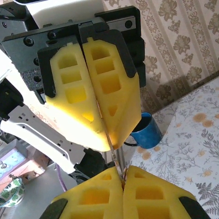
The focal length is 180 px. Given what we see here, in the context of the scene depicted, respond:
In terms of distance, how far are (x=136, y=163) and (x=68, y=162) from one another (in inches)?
8.68

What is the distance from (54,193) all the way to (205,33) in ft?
2.653

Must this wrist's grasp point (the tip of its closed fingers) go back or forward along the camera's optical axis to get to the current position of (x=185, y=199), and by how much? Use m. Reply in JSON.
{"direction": "back", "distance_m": 0.034}

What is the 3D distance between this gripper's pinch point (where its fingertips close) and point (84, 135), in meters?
0.030

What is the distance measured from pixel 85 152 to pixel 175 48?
0.505 m

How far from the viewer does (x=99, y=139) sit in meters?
0.087

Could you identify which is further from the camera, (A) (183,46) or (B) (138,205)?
(A) (183,46)

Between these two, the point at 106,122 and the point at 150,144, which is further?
the point at 150,144

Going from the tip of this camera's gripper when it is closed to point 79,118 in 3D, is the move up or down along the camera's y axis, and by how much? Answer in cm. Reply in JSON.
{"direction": "up", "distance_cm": 3.1}

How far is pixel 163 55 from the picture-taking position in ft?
2.190

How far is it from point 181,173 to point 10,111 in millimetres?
421

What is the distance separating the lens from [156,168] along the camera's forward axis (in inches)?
19.01

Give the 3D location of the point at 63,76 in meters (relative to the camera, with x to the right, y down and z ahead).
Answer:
(-0.026, -0.019, 0.101)

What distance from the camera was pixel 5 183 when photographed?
2.605ft

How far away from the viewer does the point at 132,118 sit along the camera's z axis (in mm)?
98

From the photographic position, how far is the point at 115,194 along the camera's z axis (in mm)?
66

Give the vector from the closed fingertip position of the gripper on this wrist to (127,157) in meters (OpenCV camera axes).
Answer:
(0.051, 0.122, 0.490)

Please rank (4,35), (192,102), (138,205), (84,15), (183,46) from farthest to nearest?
(183,46) → (192,102) → (4,35) → (84,15) → (138,205)

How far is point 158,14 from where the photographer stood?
604 millimetres

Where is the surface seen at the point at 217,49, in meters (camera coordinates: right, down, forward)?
(0.422, -0.233, 0.667)

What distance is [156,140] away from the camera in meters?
0.542

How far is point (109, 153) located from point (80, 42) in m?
0.575

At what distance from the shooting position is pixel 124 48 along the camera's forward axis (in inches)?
4.20

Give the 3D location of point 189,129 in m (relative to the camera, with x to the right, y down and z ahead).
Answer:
(0.242, 0.059, 0.523)

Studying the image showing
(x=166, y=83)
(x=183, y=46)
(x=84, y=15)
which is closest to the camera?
(x=84, y=15)

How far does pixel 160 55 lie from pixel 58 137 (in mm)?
481

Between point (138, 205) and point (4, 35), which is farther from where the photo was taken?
point (4, 35)
